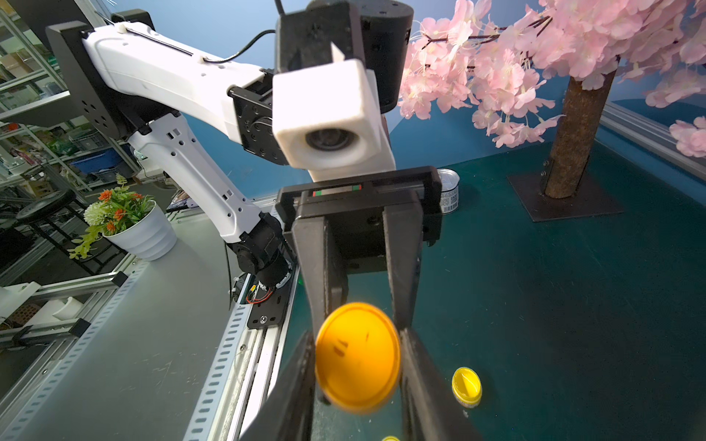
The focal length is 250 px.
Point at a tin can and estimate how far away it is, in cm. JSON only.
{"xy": [449, 176], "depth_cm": 54.9}
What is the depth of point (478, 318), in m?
0.377
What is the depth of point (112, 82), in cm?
27.8
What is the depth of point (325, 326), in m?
0.091
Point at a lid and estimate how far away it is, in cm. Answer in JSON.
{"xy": [356, 340], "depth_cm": 8.9}
